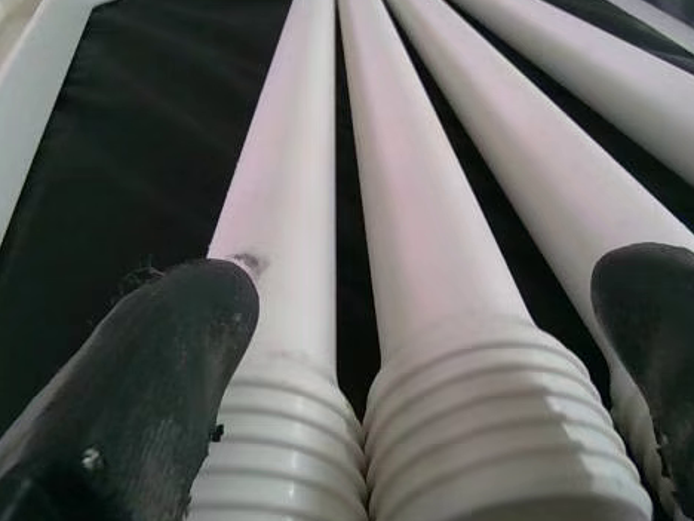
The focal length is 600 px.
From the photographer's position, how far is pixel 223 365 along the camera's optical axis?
3.31 inches

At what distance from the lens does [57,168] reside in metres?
0.26

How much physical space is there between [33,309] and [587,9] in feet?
1.26

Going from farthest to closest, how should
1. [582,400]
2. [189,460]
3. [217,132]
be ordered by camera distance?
[217,132] → [582,400] → [189,460]

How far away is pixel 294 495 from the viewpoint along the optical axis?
9.7 cm

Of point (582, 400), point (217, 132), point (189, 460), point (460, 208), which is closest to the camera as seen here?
point (189, 460)

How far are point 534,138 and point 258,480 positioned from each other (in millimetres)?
150

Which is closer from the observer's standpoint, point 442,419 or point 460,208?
point 442,419

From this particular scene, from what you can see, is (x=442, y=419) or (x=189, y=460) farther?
(x=442, y=419)

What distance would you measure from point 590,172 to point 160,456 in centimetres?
15.5

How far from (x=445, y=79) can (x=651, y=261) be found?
0.20 metres

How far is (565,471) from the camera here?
9.2cm

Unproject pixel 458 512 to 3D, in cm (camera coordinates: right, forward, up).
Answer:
(1.7, 9.2, -3.8)

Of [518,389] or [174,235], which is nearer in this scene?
[518,389]

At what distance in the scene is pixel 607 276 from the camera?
0.09 meters

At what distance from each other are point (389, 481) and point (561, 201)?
106 millimetres

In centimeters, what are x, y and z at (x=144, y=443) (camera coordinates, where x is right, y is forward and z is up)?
(-2.1, 6.4, -1.9)

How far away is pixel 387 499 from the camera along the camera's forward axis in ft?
0.33

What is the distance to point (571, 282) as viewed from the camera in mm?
162

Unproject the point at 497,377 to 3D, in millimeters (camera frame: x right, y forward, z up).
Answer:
(26, 105, -20)

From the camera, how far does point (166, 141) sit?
27.0 cm

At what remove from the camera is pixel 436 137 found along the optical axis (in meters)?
0.20

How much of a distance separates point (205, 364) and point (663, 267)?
2.56 inches
